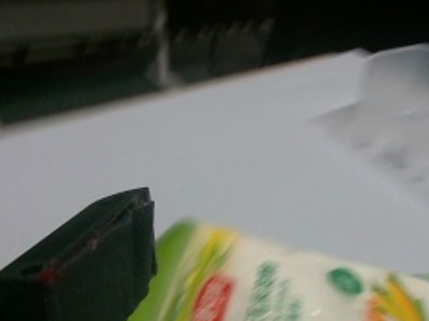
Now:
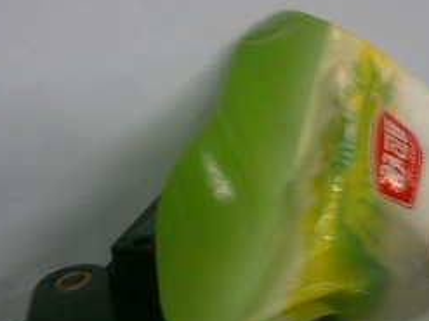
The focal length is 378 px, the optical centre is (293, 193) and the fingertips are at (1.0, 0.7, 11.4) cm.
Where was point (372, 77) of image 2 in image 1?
[211, 254]
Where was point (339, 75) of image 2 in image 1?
[189, 261]
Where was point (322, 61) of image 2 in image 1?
[184, 254]
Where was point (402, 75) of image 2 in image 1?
[240, 241]
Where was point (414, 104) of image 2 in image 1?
[241, 260]
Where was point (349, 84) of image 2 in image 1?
[192, 266]
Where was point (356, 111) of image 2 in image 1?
[189, 285]
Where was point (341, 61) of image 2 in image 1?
[194, 250]
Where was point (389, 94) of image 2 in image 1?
[223, 260]
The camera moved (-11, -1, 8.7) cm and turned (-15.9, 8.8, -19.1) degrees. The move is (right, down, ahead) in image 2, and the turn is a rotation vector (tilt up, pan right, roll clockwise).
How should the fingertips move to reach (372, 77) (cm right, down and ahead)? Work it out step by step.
In image 1: (211, 254)
Lens distortion: small
With the camera's turn undone = (211, 254) rotated by (15.9, -8.8, 19.1) degrees = (149, 109)
Shift in x = 149 - 372 = -223 px
Pixels from centre = 149 - 293 = -144 px
Depth = (focal length * move right - pixels from centre * move ahead) / shift = (378 * (-11) - (-144) * 8.7) / (-223) = (-4158 - (-1252.8)) / (-223) = -2905.2 / (-223) = 13.0 cm
Right of the camera = (x - centre x) * depth / focal length = (372 - 293) * 13.0 / 378 = 2.7 cm
Down from the camera = (y - centre y) * depth / focal length = (77 - 193) * 13.0 / 378 = -4.0 cm
From the fingertips = (right, down, depth) - fingertips = (2.7, -4.0, 13.0) - (1.0, 0.7, 11.4) = (1.7, -4.7, 1.6) cm
Between the fingers? no
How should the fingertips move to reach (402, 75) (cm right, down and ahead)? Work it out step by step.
In image 1: (240, 241)
Lens distortion: small
With the camera's turn undone = (240, 241) rotated by (15.9, -8.8, 19.1) degrees = (183, 106)
Shift in x = 183 - 402 = -219 px
Pixels from centre = 183 - 293 = -110 px
Depth = (focal length * move right - pixels from centre * move ahead) / shift = (378 * (-11) - (-110) * 8.7) / (-219) = (-4158 - (-957)) / (-219) = -3201 / (-219) = 14.6 cm
Right of the camera = (x - centre x) * depth / focal length = (402 - 293) * 14.6 / 378 = 4.2 cm
Down from the camera = (y - centre y) * depth / focal length = (75 - 193) * 14.6 / 378 = -4.6 cm
From the fingertips = (right, down, depth) - fingertips = (4.2, -4.6, 14.6) - (1.0, 0.7, 11.4) = (3.2, -5.3, 3.2) cm
Between the fingers? no
